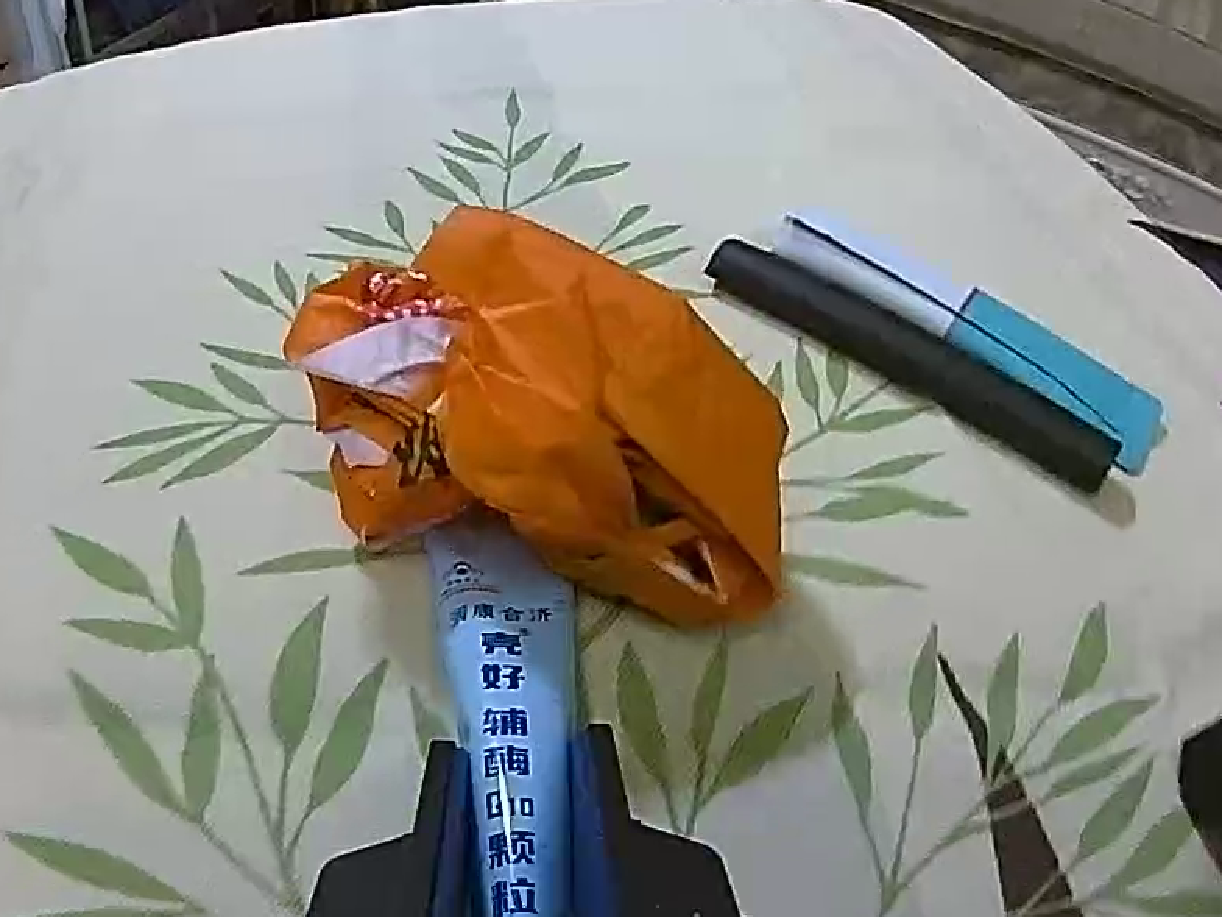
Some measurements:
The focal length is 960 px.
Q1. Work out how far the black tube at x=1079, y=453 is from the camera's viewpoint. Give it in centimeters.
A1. 16.2 cm

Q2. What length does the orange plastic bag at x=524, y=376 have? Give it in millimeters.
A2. 75 mm

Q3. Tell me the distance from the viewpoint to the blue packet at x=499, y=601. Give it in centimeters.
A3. 13.7 cm

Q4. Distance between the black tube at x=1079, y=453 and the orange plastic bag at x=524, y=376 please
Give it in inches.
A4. 4.5 in

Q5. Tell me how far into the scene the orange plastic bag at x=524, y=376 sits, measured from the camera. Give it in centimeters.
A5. 12.3 cm

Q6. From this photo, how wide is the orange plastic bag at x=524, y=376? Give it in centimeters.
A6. 3.9 cm

